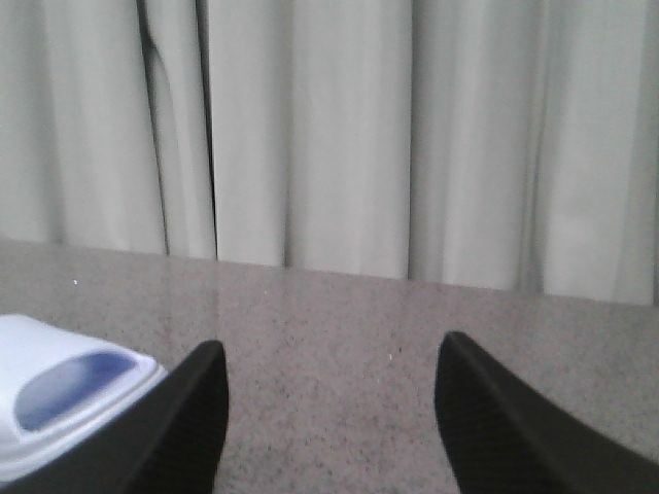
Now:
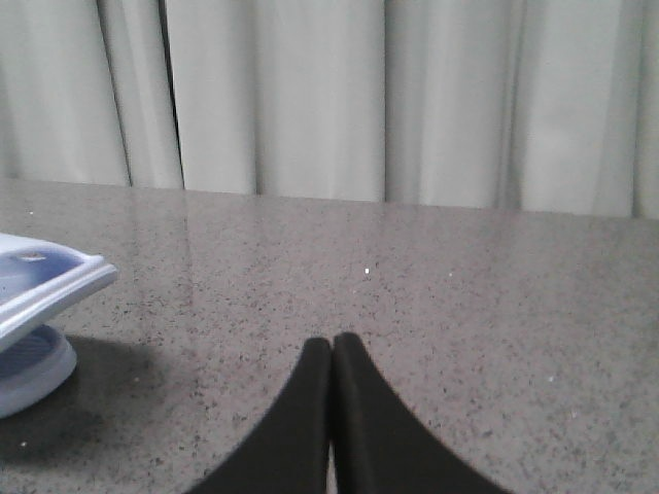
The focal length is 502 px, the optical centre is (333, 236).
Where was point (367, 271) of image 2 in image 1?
[390, 357]
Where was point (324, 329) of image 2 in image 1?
[349, 420]
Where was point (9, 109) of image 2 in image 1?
[61, 180]
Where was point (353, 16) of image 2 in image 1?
[382, 110]
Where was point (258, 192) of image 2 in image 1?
[287, 264]
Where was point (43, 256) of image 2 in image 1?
[100, 354]
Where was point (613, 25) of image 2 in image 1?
[629, 124]
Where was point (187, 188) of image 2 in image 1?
[221, 259]
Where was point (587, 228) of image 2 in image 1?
[608, 317]
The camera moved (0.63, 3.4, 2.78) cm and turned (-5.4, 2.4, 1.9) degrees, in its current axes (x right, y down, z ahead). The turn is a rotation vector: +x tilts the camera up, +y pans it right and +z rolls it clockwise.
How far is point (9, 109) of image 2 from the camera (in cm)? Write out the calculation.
Match in image 1: (61, 180)
Lens distortion: small
With the camera's turn undone = (61, 180) rotated by (5.4, -2.4, -1.9) degrees = (26, 139)
Disparity in y = 139 - 109 = 30 px
Pixels from centre = 139 - 236 = -97 px
Depth = (focal length * move down - pixels from centre * move ahead) / disparity = (502 * 3.4 - (-97) * 2.78) / 30 = (1706.8 - (-269.66)) / 30 = 1976.46 / 30 = 65.9 cm
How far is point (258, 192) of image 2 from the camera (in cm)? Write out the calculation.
Match in image 1: (287, 264)
Lens distortion: small
With the camera's turn undone = (287, 264) rotated by (5.4, -2.4, -1.9) degrees = (266, 219)
Disparity in y = 219 - 192 = 27 px
Pixels from centre = 219 - 236 = -17 px
Depth = (focal length * move down - pixels from centre * move ahead) / disparity = (502 * 3.4 - (-17) * 2.78) / 27 = (1706.8 - (-47.26)) / 27 = 1754.06 / 27 = 65.0 cm
